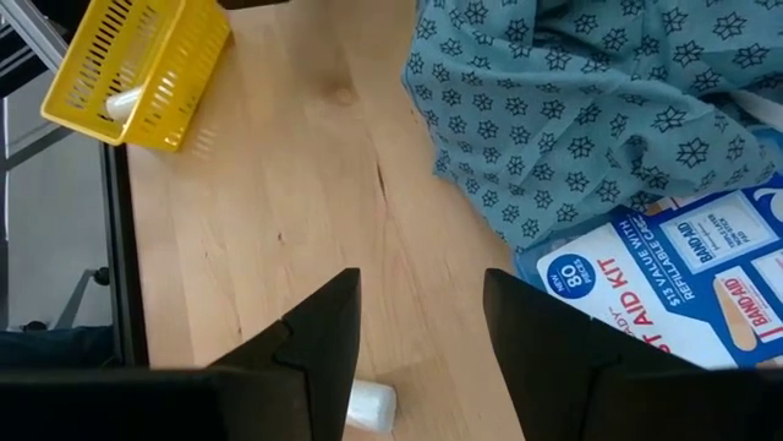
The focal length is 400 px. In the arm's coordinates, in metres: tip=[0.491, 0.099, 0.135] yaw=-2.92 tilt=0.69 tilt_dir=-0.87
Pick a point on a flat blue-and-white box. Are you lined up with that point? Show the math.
Flat blue-and-white box: pixel (685, 288)
Going straight down, the gripper lands at: (494, 305)
Offset right in the picture ≈ 0.089 m
Offset up in the picture ≈ 0.005 m
Picture right, in the arm's axes = (cos(yaw), sin(yaw)) = (cos(-2.92), sin(-2.92)) = (-0.976, -0.220)
Picture up, in the arm's axes = (-sin(yaw), cos(yaw)) = (0.220, -0.976)
Move = offset right × picture right + offset up × picture up = 0.089 × (-0.976, -0.220) + 0.005 × (0.220, -0.976) = (-0.086, -0.024) m
Target = tip + move = (0.491, 0.099) + (-0.086, -0.024) = (0.405, 0.075) m
Distance to move = √((-0.086)² + (-0.024)²) = 0.089 m
Lined up (within 0.02 m)? 0.089 ≥ 0.02, so no
